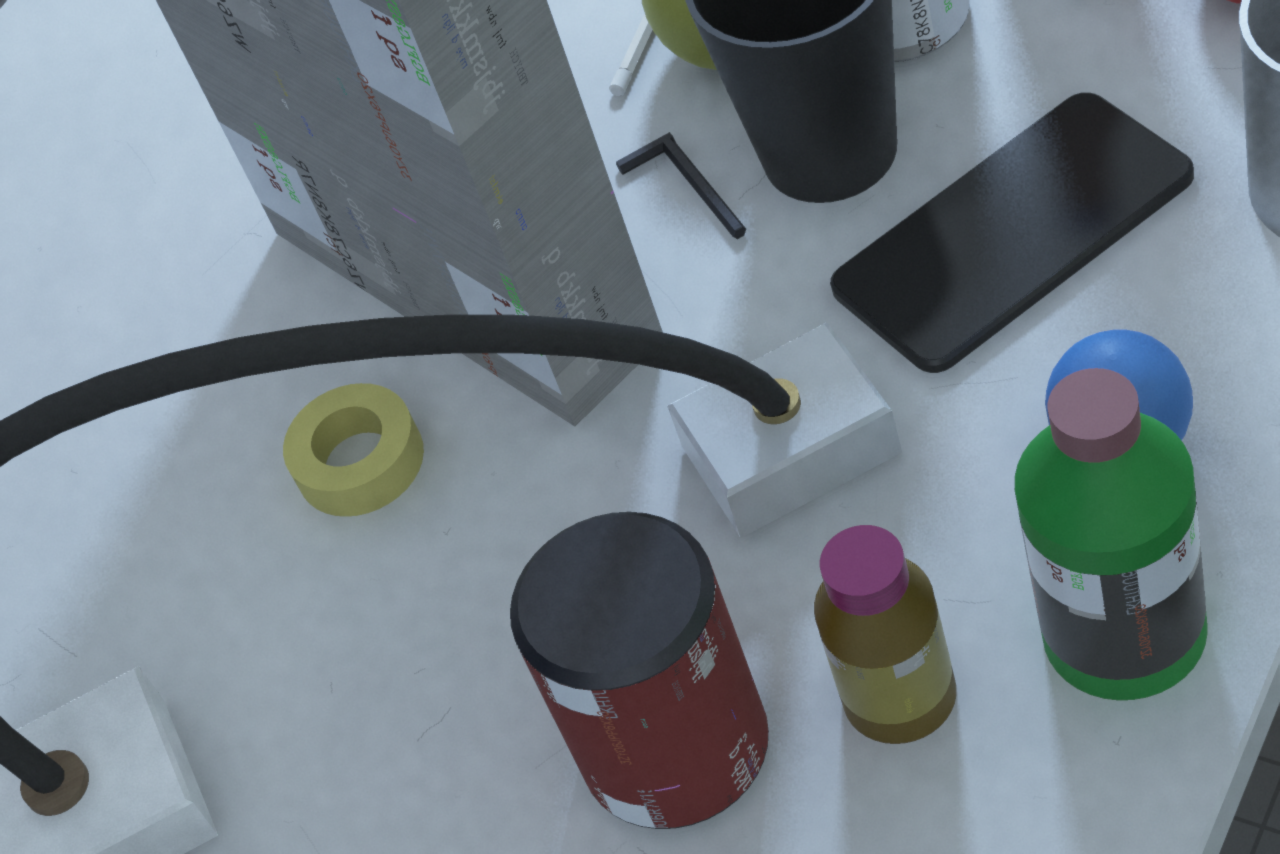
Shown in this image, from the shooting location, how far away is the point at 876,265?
1.057m

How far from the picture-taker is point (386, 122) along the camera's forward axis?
95.3cm

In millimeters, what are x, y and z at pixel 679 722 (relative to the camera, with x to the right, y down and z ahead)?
(14, 104, 865)

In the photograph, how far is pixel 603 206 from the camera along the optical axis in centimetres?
99.5

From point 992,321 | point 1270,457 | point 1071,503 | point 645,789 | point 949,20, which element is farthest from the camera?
point 949,20

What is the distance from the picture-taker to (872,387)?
0.988 metres

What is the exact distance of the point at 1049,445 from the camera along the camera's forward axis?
33.06 inches

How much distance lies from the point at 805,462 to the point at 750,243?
15.0cm

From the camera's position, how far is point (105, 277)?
1174mm

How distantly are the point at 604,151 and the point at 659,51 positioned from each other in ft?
0.218

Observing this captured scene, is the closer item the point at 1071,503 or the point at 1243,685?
the point at 1071,503

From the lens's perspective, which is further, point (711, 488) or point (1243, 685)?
point (711, 488)

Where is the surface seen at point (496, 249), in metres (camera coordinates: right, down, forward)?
(-0.056, -0.070, 0.966)

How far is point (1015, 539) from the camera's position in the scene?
3.170 feet

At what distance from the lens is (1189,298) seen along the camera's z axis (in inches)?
40.09

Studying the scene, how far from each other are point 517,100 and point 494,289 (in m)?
0.100

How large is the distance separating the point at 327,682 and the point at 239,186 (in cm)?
29.9
